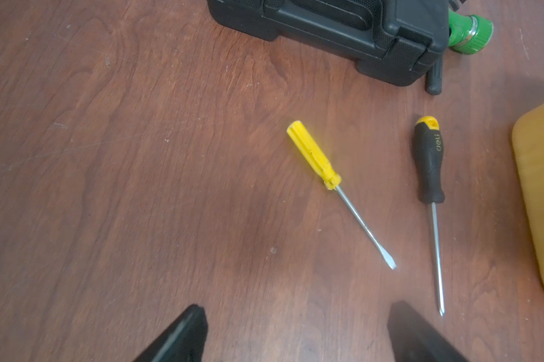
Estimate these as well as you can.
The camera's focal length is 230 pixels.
I need the distance from the fingertips to the tool case at column 368, row 12. (in centimeters) Digits only. 26.2
wrist view, how much up or down to line the jaws with the screwdriver at column 296, row 131 (centimeters)? Digits only. Count down as positive. -2.5
remaining gripper advance to the screwdriver at column 296, row 131 (centimeters)? Digits only. 15.0
How far to the side of the end effector does the screwdriver at column 296, row 131 lie (centimeters)? Digits only. Positive means left. +0.3
